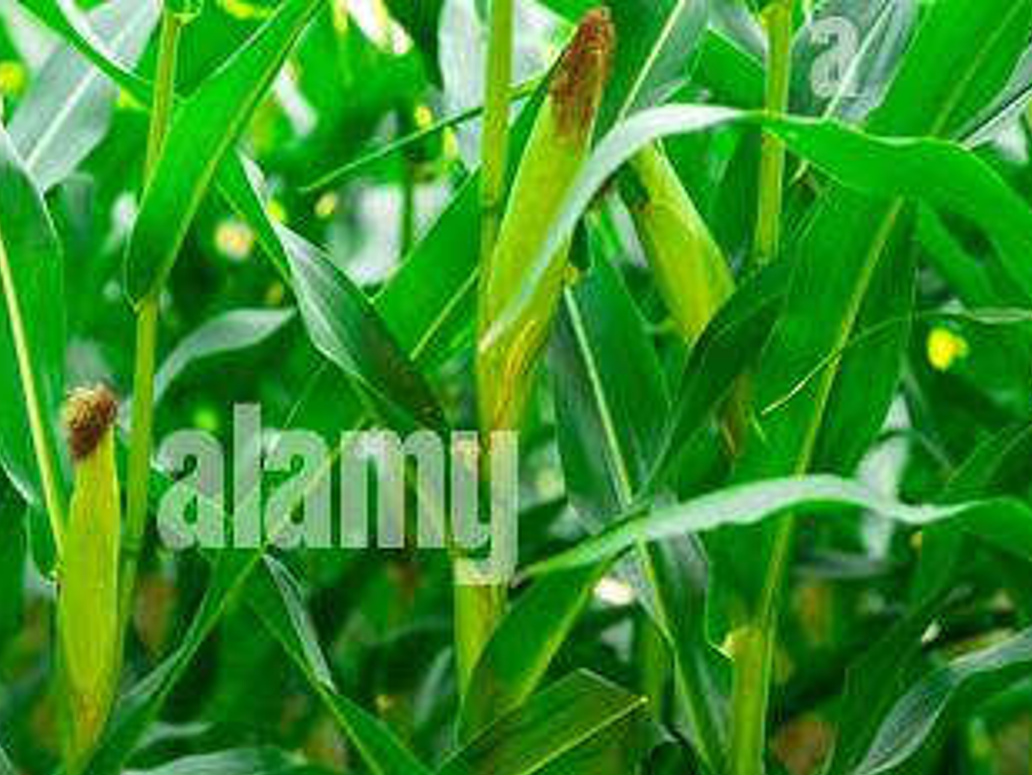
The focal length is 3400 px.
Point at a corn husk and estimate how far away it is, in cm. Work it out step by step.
Position in the image: (88, 572)
Opposite edges: (78, 759), (95, 389)
Size in the image = √((95 - 78)² + (759 - 389)²) = 370 px
Physical size ≈ 24.2 cm
Distance = focal length × physical size / size in the image = 3400 × 24.2 / 370 = 222.4 cm
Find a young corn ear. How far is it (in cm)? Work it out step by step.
Position in the image: (536, 222)
Opposite edges: (489, 429), (592, 11)
Size in the image = √((592 - 489)² + (429 - 11)²) = 431 px
Physical size ≈ 26.6 cm
Distance = focal length × physical size / size in the image = 3400 × 26.6 / 431 = 209.8 cm
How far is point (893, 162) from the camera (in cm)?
200.5
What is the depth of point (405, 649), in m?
3.07
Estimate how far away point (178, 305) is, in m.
3.15
